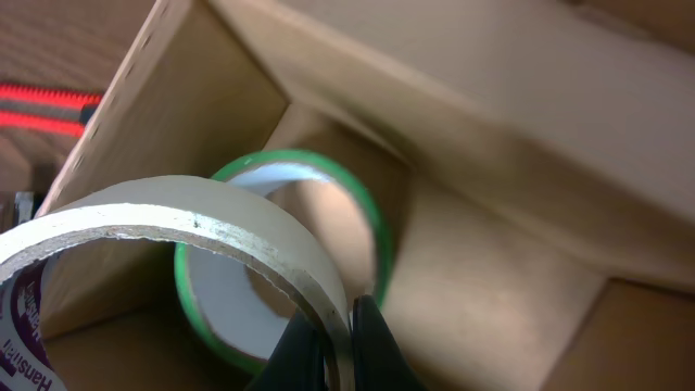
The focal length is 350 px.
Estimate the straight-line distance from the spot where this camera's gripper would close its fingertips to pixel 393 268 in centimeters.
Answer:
9.0

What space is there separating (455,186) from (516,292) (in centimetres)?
6.0

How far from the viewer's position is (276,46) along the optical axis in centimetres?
12.5

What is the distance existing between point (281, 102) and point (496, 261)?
138mm

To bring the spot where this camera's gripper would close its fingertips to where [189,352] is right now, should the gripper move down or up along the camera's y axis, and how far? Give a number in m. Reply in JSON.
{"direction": "down", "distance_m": 0.039}

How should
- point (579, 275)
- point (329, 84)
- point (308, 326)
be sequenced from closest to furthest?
point (308, 326), point (329, 84), point (579, 275)

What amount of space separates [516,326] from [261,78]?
168 millimetres

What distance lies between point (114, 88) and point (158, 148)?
27mm

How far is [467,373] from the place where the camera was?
0.171m

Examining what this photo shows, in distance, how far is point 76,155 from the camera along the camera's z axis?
0.100m

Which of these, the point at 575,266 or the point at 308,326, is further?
the point at 575,266

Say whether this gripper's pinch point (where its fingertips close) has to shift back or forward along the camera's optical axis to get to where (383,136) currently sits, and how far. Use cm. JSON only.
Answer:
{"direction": "forward", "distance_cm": 6.7}

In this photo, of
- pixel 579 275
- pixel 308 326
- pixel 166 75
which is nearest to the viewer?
pixel 308 326

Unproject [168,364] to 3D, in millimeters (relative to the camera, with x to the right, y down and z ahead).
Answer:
(-75, 72, 148)

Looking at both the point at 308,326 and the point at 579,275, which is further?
the point at 579,275

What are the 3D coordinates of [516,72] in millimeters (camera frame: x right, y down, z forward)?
(49, -35, 99)

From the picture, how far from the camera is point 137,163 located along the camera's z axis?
4.62 inches

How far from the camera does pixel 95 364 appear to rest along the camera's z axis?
0.406ft

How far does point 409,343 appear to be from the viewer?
17.6 centimetres

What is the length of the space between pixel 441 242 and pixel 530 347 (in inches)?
2.53

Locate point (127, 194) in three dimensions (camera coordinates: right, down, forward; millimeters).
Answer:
(-43, 0, 69)

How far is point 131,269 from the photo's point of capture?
139 mm

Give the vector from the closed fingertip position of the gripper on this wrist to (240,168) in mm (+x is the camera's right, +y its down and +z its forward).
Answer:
(-42, -45, 47)

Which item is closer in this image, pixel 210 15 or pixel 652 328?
pixel 210 15

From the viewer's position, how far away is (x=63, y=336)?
0.400ft

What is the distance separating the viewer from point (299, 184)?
189 mm

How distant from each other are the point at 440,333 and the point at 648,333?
0.082 metres
